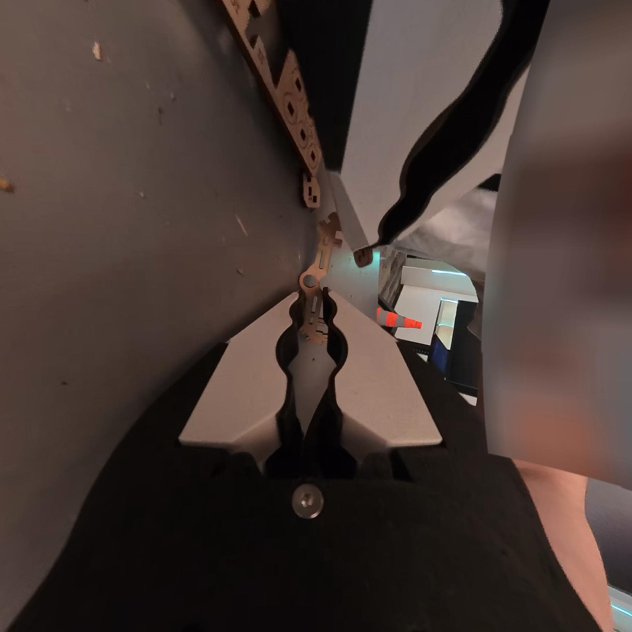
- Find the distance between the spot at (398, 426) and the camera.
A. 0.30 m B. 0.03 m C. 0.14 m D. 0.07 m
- D
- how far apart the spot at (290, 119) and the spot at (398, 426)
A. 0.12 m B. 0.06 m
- A
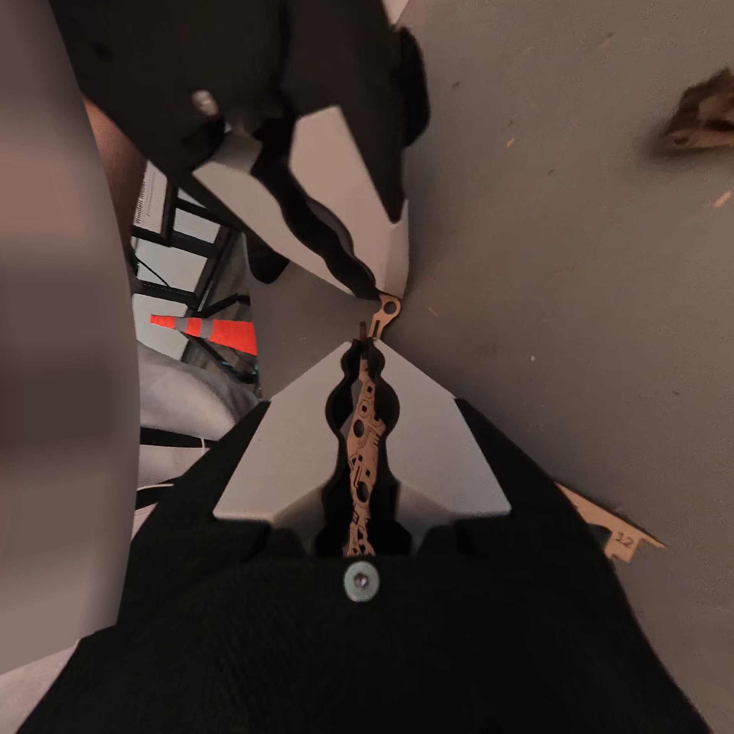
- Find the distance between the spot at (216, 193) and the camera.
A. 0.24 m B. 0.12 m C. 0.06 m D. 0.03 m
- B
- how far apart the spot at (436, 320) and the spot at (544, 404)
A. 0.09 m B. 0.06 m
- B
